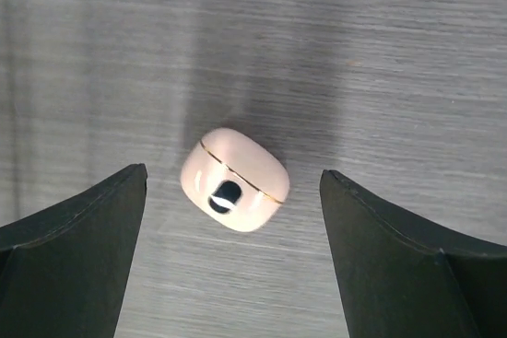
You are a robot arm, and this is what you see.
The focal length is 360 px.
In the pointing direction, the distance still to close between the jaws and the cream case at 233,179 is 1.4 centimetres.
